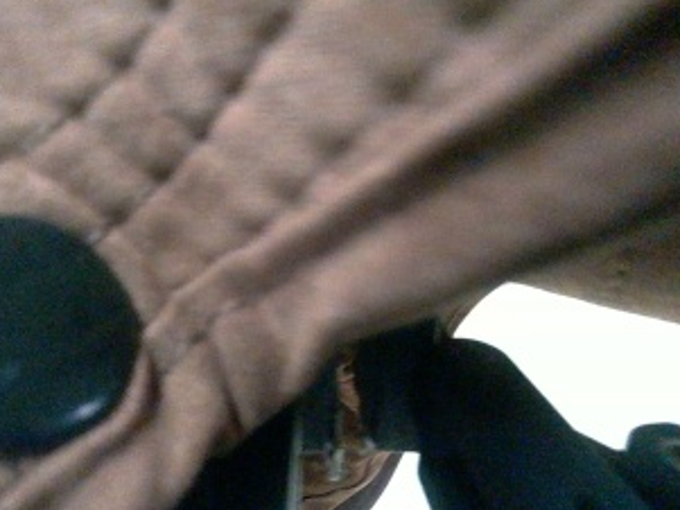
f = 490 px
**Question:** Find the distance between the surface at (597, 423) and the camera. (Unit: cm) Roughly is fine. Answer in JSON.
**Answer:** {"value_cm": 38}

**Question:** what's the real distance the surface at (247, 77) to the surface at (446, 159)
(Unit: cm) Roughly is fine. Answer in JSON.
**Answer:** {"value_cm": 3}

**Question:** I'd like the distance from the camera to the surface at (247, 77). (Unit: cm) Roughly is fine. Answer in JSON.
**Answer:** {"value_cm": 7}

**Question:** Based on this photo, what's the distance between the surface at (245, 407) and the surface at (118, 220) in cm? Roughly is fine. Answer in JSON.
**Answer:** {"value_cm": 3}

